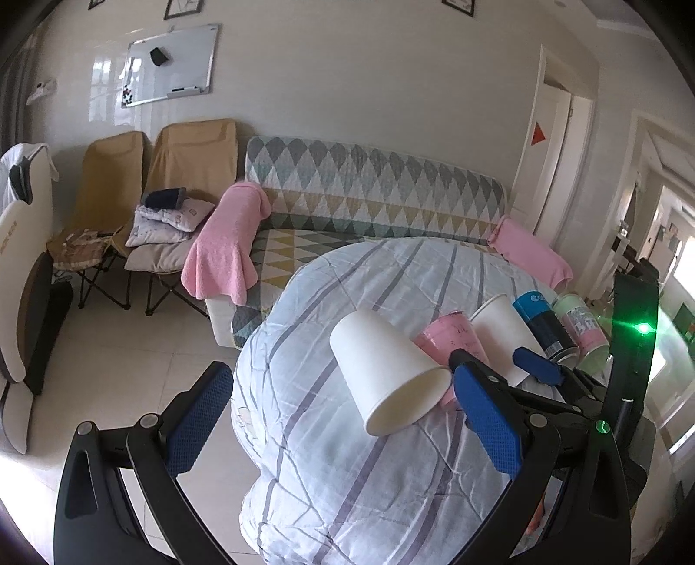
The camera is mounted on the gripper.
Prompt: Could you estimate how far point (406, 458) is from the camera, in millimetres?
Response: It's 163 mm away.

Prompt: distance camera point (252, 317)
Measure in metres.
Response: Approximately 0.809 m.

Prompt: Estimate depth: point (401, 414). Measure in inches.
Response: 7.3 in.

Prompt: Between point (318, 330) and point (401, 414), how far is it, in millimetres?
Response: About 116 mm.

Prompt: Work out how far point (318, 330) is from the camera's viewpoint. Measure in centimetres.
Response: I'd estimate 26.0 cm.

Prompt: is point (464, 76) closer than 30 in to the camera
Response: no

